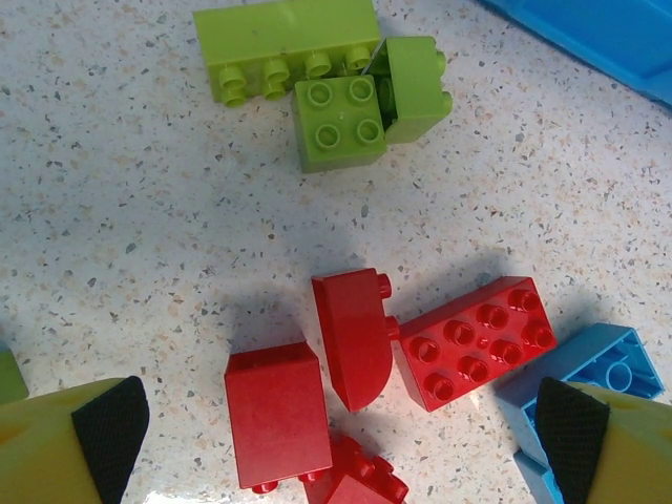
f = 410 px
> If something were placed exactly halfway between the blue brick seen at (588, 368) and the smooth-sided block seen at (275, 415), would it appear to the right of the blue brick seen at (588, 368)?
No
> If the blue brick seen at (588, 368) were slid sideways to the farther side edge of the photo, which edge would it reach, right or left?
Left
